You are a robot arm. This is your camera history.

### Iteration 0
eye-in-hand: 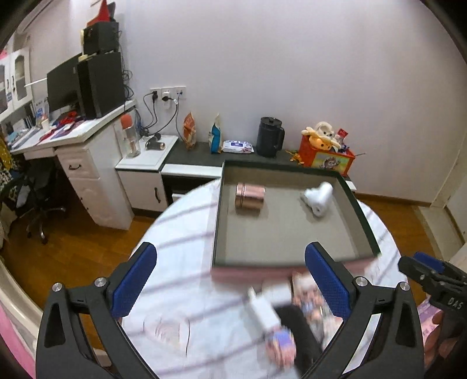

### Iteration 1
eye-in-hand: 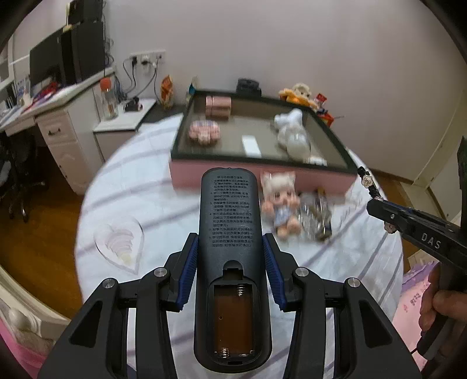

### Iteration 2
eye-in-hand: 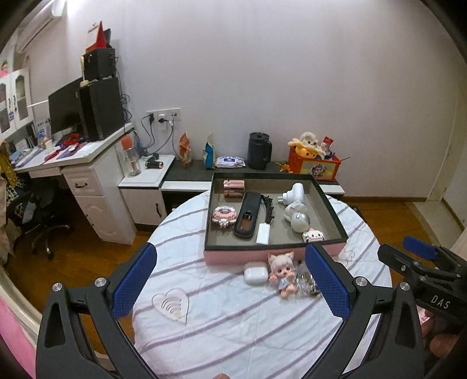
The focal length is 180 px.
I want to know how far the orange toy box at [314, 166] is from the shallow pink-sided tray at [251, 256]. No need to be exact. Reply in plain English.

Looks like 37 inches.

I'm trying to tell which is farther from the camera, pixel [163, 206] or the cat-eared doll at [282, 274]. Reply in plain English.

Pixel [163, 206] is more distant.

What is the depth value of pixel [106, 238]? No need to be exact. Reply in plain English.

I'd say 44 inches.

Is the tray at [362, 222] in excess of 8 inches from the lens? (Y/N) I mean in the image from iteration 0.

Y.

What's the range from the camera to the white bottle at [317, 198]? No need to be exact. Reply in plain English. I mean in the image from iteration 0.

Looks like 13 inches.

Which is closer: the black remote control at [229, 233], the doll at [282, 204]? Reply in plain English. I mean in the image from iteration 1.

Looks like the black remote control.

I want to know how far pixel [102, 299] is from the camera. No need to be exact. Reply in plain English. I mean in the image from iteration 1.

Maybe 2 inches.

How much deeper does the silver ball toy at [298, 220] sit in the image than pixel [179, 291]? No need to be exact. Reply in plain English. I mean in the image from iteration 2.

Roughly 3 inches farther from the camera.

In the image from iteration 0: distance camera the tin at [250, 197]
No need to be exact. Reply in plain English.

It's 13 inches away.

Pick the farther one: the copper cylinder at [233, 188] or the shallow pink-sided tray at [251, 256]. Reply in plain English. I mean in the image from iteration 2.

It would be the copper cylinder.

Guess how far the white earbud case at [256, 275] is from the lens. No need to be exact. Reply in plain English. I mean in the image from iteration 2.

That's 11 inches.

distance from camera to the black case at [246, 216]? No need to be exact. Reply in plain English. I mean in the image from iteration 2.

16 inches, roughly.

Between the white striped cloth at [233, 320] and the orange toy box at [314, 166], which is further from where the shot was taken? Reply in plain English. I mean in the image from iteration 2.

I'd go with the orange toy box.

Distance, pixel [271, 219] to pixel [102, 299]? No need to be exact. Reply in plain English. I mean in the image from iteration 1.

Close to 8 inches.

